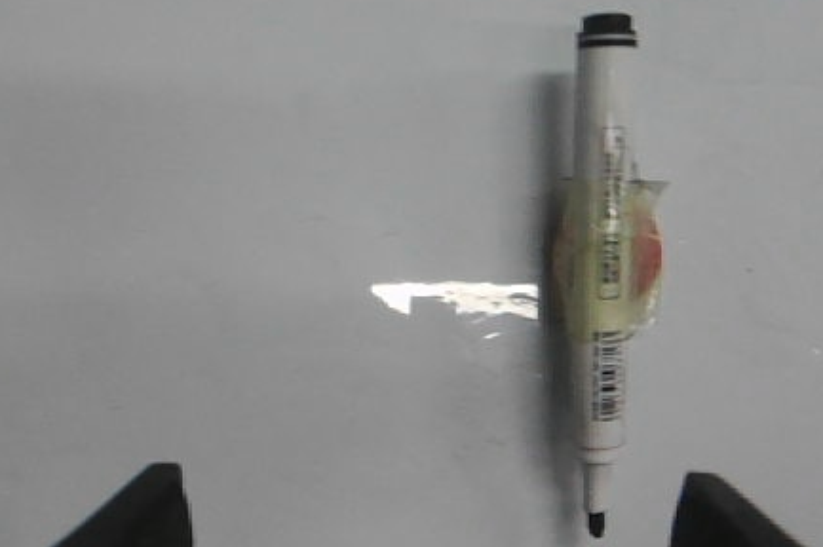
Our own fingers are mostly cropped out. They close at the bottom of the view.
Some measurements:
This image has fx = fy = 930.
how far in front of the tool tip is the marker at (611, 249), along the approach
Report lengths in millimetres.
127
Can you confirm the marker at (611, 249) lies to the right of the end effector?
Yep.
